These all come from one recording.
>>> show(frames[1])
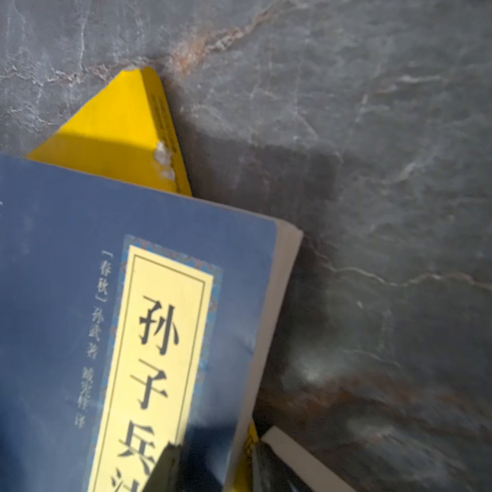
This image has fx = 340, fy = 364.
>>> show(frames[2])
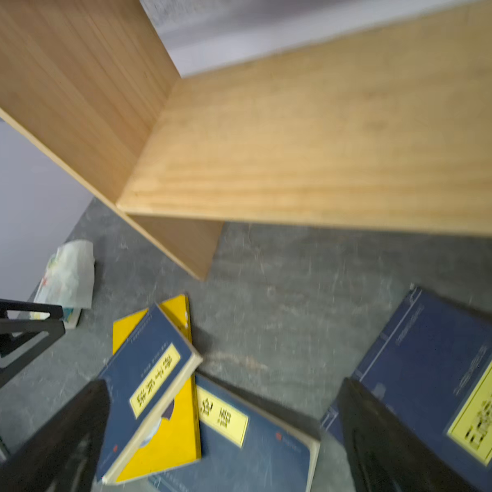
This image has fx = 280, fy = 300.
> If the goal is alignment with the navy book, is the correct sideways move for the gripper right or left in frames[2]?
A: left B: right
B
